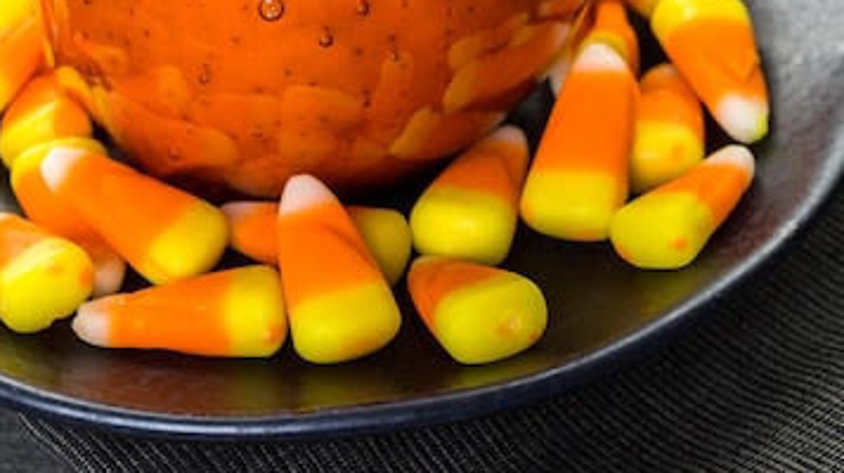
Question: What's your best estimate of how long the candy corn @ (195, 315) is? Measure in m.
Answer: roughly 0.024 metres

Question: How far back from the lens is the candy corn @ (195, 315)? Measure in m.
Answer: roughly 0.337 metres

